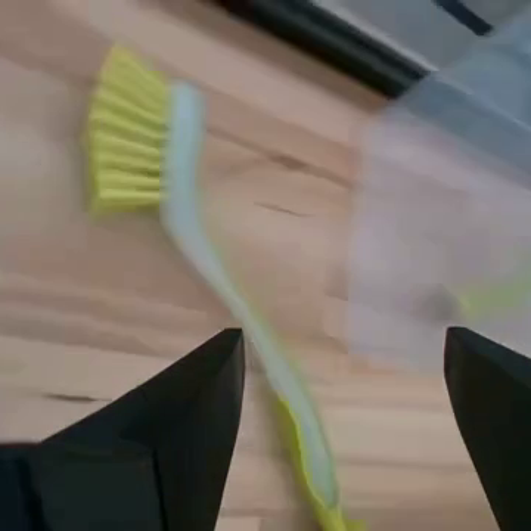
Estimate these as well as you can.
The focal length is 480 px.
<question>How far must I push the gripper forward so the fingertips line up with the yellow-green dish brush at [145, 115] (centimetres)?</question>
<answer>10.6 centimetres in the pointing direction.</answer>
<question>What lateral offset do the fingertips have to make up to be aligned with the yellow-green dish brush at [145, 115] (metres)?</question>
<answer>Looks like 0.075 metres left.</answer>
